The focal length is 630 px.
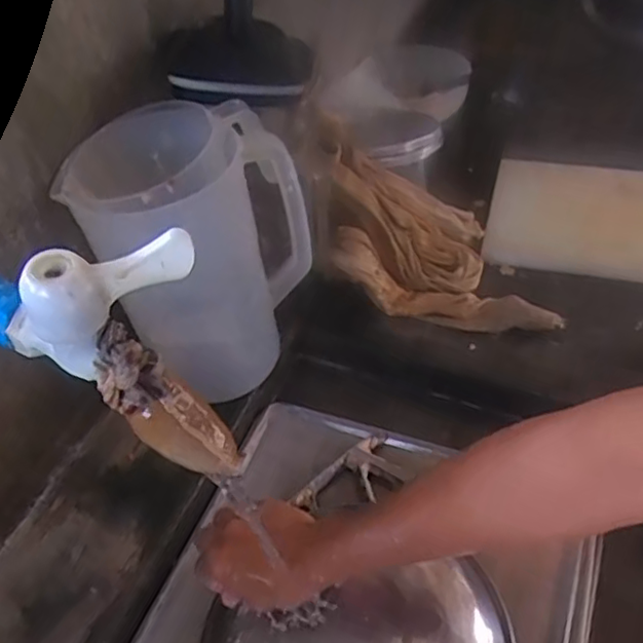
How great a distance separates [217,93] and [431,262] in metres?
0.315

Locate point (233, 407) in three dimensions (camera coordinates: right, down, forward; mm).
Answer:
(-92, 90, 657)

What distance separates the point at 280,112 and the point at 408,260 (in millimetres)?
229

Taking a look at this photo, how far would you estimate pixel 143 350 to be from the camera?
26.4 centimetres

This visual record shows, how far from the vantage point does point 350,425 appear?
0.663 m

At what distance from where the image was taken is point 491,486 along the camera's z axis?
1.173ft

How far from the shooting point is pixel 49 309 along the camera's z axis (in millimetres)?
237

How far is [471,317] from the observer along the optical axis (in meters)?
0.702

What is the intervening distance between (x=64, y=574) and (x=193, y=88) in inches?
17.37

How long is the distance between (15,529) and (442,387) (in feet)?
1.465

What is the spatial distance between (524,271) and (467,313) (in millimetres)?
101

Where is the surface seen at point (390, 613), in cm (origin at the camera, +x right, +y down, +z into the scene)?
(5.4, 22.9, 49.2)

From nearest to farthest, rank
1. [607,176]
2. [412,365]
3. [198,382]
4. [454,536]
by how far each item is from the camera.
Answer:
1. [454,536]
2. [198,382]
3. [412,365]
4. [607,176]

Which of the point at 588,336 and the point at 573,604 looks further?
the point at 588,336

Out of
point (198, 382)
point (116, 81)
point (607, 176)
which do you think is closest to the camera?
point (116, 81)

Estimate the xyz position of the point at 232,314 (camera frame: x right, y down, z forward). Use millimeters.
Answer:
(-83, -6, 587)

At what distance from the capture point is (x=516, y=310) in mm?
691

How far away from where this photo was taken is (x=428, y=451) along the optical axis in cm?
62.5

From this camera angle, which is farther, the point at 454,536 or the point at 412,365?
the point at 412,365

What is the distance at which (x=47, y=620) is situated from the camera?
0.527 m

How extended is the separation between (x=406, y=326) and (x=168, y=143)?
313mm

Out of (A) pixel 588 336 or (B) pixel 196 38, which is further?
(A) pixel 588 336

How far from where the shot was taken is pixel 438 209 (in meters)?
0.762
